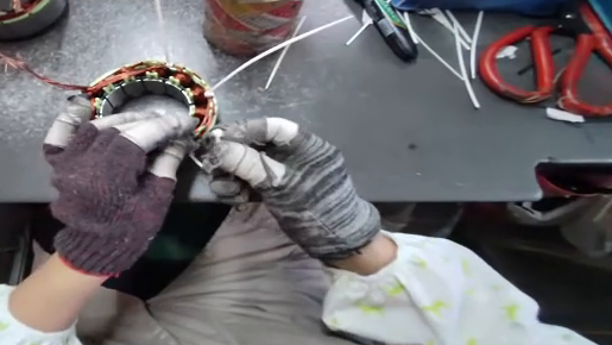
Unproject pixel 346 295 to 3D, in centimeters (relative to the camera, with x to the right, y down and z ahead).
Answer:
(2.0, 10.7, 30.3)

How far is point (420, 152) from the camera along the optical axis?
38.0 centimetres

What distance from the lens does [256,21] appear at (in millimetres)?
302

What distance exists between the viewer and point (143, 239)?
0.770ft

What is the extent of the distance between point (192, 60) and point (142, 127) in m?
0.173

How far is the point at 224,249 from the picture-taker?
50.7 cm

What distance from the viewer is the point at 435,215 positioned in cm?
92.2

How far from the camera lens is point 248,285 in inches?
17.66

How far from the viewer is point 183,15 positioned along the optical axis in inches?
14.03

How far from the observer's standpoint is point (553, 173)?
0.690 meters

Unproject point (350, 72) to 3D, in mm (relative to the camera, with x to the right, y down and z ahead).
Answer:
(40, -127, 385)

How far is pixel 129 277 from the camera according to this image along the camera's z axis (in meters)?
0.513

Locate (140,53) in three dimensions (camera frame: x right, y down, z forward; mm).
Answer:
(-160, -157, 336)
